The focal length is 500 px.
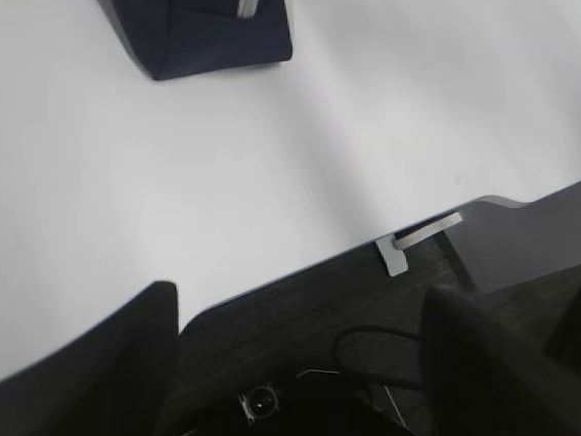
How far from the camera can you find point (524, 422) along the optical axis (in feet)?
0.252

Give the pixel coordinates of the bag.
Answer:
[198, 18]

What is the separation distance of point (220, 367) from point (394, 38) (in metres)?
0.756

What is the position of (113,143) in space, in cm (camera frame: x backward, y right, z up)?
(-39.2, -13.8, 5.8)

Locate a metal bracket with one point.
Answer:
(412, 241)

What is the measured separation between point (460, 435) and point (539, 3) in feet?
1.908

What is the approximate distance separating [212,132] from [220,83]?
4.7 centimetres

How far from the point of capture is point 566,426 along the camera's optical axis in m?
0.067

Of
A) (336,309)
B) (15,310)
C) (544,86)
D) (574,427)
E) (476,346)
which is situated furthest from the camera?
(336,309)

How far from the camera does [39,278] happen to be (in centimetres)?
35.2

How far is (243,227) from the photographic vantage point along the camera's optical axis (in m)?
0.399

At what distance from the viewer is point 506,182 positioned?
1.554 feet

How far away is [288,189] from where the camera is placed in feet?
1.370

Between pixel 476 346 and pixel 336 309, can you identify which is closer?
pixel 476 346

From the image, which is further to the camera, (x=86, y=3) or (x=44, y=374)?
(x=86, y=3)

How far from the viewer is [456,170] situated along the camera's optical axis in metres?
0.464

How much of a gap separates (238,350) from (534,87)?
0.754 meters

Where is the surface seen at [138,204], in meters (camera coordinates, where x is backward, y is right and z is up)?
(-0.383, -0.115, 0.011)

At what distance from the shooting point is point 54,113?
0.387 meters
